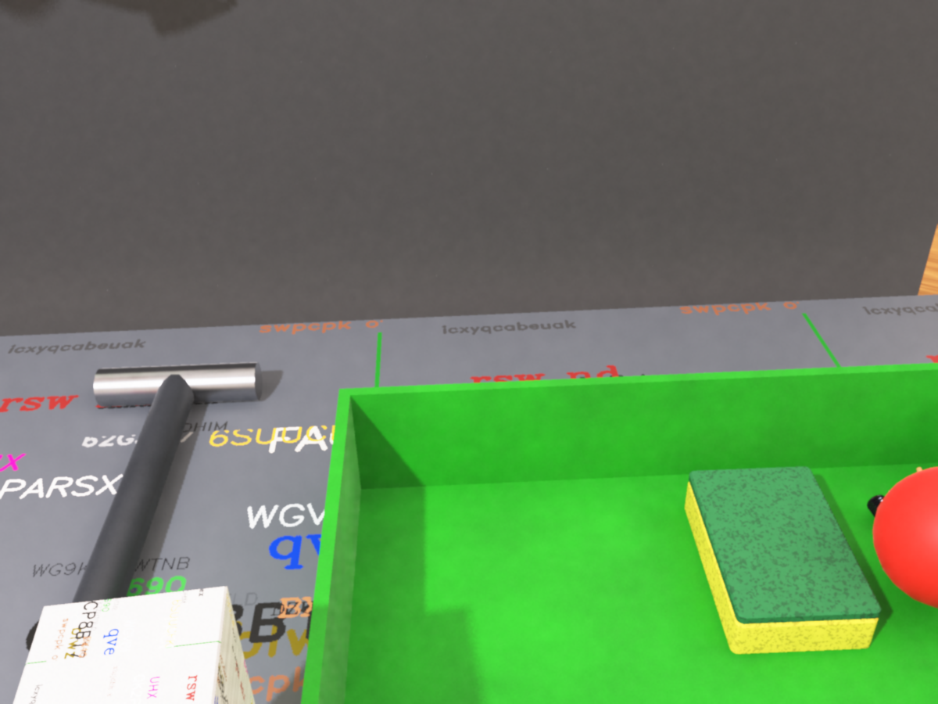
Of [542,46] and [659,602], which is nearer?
[659,602]

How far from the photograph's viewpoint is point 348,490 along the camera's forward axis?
512mm

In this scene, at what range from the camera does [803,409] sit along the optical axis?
563mm

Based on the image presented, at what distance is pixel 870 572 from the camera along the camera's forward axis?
0.517 metres

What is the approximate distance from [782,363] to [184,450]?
42.7 cm

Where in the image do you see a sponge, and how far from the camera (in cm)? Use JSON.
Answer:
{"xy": [778, 562], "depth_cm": 48.6}

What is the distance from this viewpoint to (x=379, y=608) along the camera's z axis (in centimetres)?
50.4

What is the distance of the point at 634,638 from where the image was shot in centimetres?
48.4

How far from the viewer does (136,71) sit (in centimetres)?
71.5

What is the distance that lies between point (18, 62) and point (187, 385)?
286 millimetres

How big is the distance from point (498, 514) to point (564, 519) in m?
0.039

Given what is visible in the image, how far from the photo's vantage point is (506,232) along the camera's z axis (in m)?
0.805

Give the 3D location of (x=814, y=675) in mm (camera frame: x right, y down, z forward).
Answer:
(169, 158, 463)

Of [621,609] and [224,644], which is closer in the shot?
[224,644]

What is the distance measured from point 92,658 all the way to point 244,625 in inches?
8.17

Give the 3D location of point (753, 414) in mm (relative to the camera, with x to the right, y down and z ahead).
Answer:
(170, 37, 563)

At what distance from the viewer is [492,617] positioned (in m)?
0.497

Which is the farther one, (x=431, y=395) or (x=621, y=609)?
(x=431, y=395)
